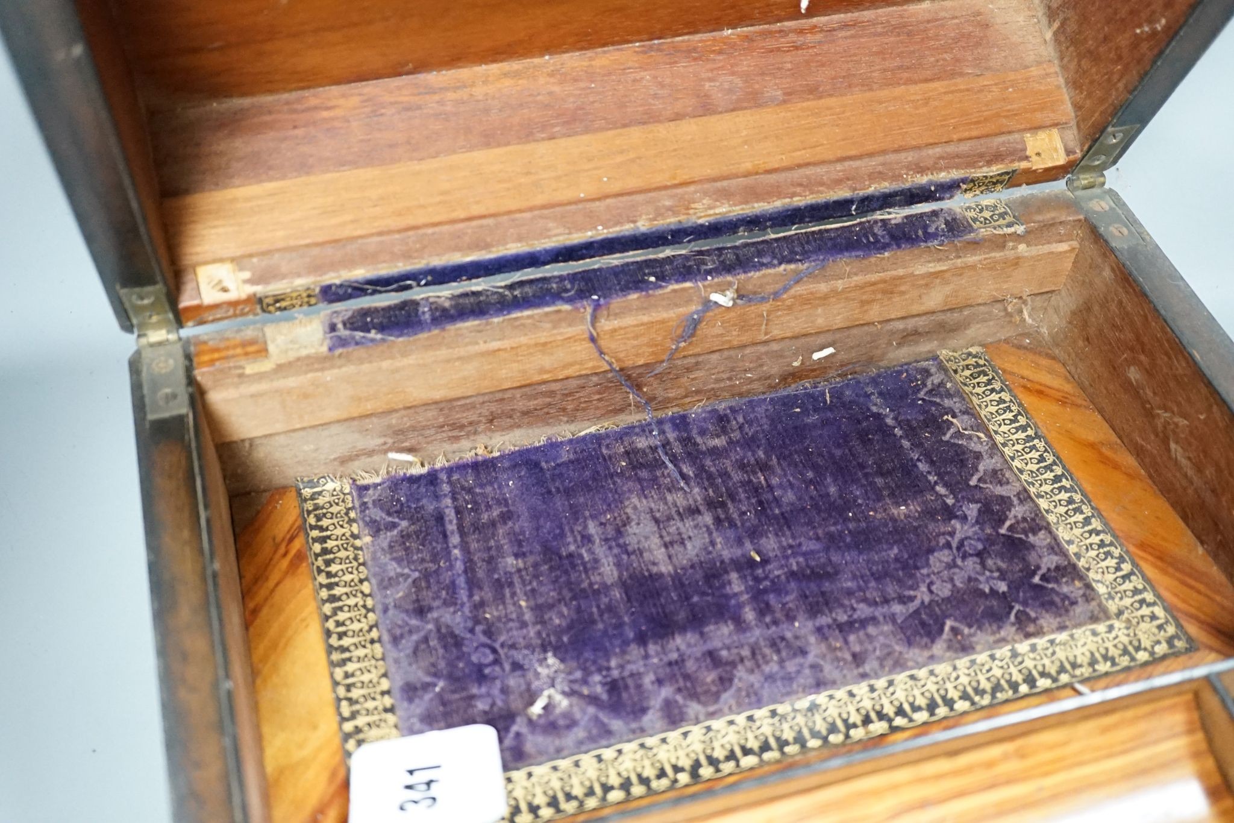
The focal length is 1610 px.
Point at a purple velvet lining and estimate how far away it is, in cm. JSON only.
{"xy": [707, 564], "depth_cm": 43.3}
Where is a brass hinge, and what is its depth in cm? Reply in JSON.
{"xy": [158, 352], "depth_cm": 40.8}
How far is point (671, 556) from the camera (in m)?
0.43
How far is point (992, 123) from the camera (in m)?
0.45
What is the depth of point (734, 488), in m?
0.45
